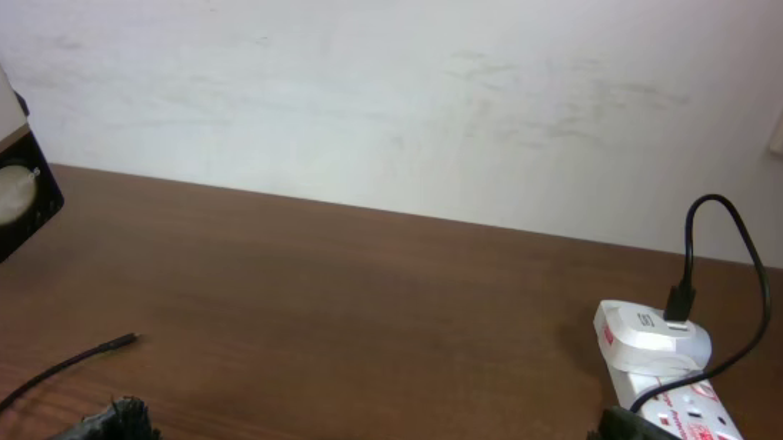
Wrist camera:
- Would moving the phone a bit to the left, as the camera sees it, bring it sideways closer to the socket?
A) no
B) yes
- A
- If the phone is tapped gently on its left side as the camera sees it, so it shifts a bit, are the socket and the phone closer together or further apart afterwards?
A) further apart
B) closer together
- B
